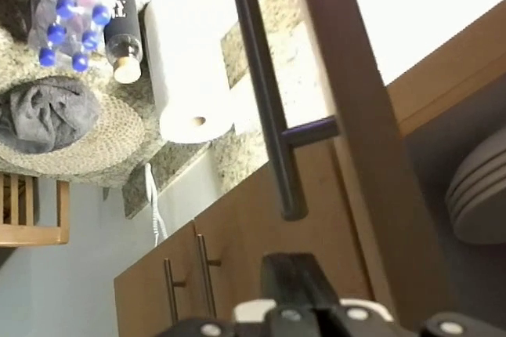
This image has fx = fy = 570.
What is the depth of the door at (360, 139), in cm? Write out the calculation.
Physical size: about 2.2 cm
Opposite edges: (336, 147), (400, 128)
Size in pixels = sqrt((400 - 336)^2 + (147 - 128)^2) = 67 px
Depth = focal length * physical size / size in pixels = 570 * 2.2 / 67 = 18.7 cm
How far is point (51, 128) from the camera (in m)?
1.255
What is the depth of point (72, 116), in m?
1.235
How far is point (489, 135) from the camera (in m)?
0.582
